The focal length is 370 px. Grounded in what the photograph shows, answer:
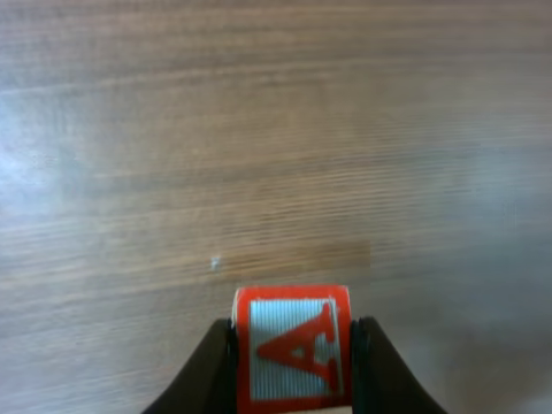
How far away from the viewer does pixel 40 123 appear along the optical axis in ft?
0.617

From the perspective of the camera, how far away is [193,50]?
19.2 cm

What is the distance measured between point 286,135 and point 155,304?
11.4 centimetres

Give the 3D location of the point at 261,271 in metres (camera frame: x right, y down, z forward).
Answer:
(-0.008, 0.036, 0.207)

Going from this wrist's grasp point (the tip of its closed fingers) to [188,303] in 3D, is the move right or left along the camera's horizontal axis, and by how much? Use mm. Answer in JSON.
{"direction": "left", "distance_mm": 52}

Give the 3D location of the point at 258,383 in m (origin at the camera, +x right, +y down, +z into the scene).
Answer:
(-0.004, 0.041, 0.087)

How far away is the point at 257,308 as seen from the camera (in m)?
0.093

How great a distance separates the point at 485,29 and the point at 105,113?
0.214m

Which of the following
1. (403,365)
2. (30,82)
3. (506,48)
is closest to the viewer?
(403,365)

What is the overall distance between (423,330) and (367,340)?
0.167 metres

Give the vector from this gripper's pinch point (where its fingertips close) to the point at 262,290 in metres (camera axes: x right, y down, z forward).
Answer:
(-0.008, -0.013, 0.002)

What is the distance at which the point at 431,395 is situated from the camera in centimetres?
22.7

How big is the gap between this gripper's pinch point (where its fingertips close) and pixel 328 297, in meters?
0.014

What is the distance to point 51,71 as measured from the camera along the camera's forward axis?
18.6 cm

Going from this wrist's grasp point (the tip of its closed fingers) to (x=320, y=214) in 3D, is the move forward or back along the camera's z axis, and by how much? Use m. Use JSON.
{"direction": "forward", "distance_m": 0.112}

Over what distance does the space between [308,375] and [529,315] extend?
0.695ft

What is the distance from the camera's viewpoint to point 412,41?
0.203m

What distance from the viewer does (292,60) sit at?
0.648 ft

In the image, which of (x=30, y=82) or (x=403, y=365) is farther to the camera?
(x=30, y=82)

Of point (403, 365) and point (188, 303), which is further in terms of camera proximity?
point (188, 303)

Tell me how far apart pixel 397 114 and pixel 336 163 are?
0.045 m

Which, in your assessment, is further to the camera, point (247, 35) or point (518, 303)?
point (518, 303)

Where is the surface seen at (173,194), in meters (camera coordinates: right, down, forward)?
(-0.053, -0.006, 0.198)

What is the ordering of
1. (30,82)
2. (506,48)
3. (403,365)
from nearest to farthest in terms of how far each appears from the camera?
(403,365) < (30,82) < (506,48)

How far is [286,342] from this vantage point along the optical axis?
9.1cm

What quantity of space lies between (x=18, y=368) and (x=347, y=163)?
0.203 metres

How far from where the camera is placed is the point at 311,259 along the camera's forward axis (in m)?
0.209
